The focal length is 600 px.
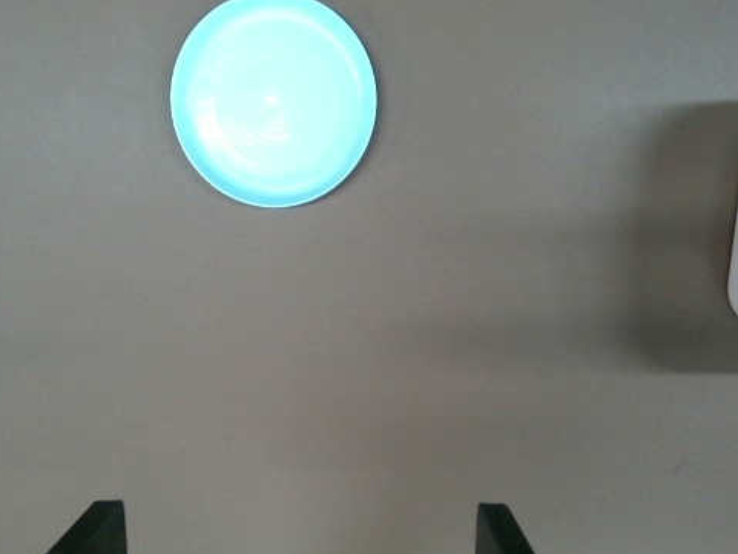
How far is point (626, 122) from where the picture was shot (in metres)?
0.56

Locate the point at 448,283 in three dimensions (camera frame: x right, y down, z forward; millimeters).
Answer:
(77, 7, 584)

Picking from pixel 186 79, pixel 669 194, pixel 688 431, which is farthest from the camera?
pixel 688 431

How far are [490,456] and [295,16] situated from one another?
0.47 meters

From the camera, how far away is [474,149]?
56.3 cm

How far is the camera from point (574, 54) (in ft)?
1.81

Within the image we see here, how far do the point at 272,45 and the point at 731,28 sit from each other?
0.40 m

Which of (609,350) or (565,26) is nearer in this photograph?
(565,26)

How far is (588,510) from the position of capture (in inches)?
24.71

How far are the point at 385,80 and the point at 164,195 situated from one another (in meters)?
0.23

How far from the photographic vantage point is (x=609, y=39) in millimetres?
549

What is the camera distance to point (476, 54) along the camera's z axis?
549 mm

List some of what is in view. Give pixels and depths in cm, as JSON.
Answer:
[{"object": "table", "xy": [296, 533], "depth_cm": 62.8}]

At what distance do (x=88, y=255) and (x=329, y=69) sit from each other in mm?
293

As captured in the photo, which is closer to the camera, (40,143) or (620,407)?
(40,143)

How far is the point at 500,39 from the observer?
54.7 centimetres

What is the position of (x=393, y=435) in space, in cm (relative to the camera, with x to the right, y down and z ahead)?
(2.5, 16.4, 61.0)

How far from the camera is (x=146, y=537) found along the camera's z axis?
62.7cm
